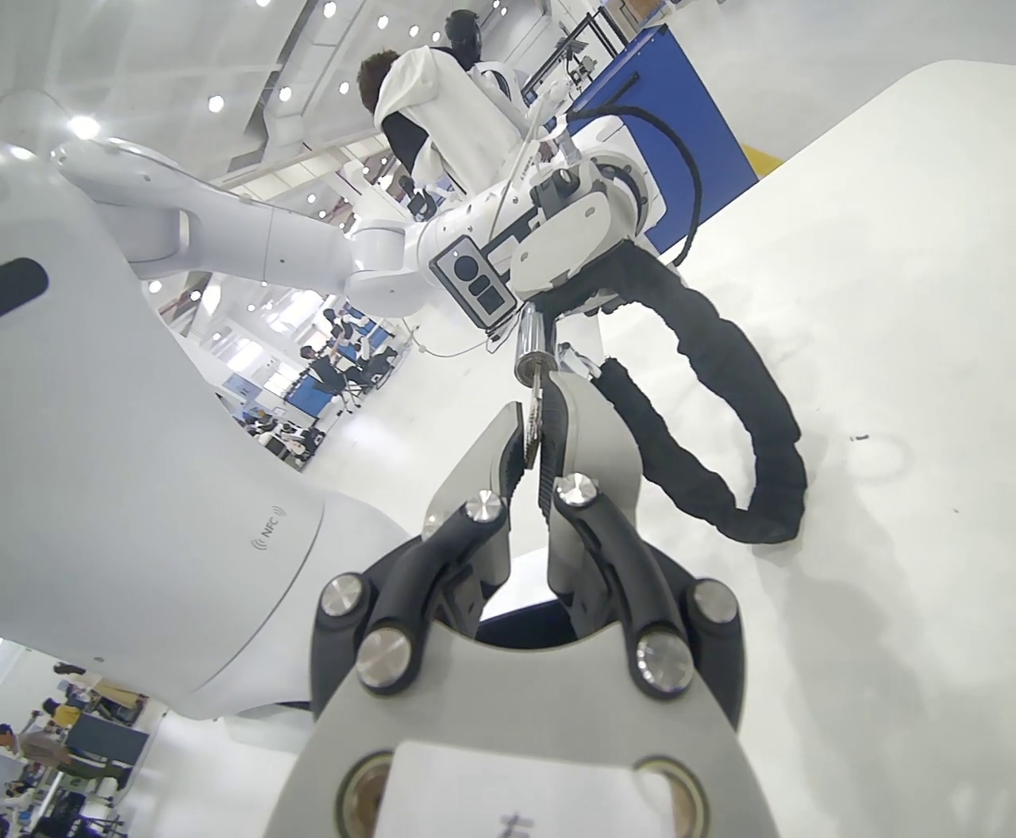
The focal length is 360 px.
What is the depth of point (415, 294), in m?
0.524
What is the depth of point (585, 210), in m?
0.185
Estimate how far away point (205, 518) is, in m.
0.273
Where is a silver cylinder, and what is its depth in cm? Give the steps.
Position in the image: (537, 339)
Endpoints: (517, 345), (556, 345)
Apparent size = 556 − 517 = 39 px
Actual size ≈ 1.7 cm
Distance = focal length × actual size ÷ apparent size = 360 × 1.7 ÷ 39 = 15.7 cm
